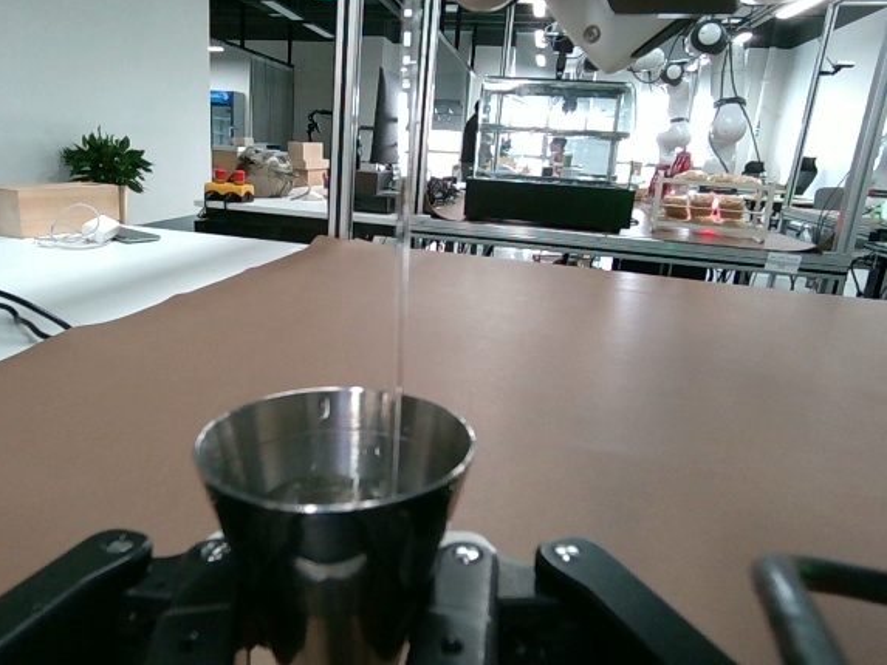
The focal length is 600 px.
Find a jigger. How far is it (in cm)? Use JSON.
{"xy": [310, 470], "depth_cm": 17.1}
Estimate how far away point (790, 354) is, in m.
0.68
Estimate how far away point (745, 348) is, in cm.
68.9
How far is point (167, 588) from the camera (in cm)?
12.3
